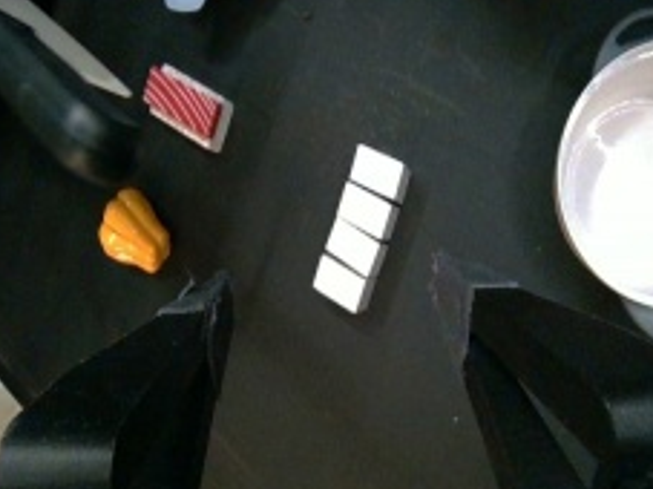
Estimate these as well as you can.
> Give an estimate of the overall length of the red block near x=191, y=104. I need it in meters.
around 0.10 metres
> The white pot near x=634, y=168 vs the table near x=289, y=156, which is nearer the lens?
the white pot
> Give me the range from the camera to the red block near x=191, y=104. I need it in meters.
around 0.46 metres
